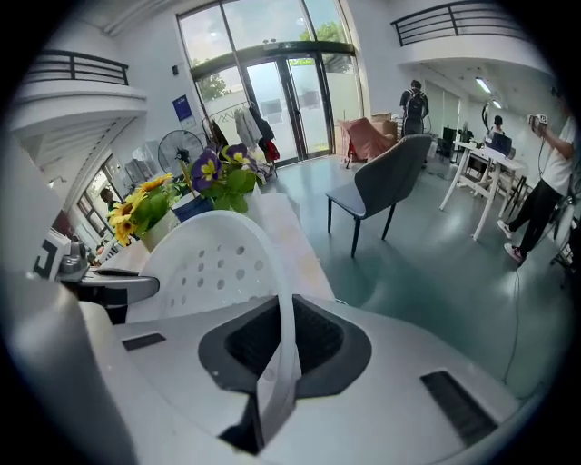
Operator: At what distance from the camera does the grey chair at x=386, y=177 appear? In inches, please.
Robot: 18.0 inches
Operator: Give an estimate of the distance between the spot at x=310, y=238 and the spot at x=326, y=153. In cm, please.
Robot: 275.3 centimetres
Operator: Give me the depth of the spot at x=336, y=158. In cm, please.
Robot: 272.0 centimetres
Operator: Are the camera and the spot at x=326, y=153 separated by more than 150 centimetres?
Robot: yes
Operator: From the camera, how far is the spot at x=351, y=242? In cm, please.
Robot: 105.6 centimetres
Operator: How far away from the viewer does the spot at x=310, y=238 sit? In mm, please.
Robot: 1206 millimetres
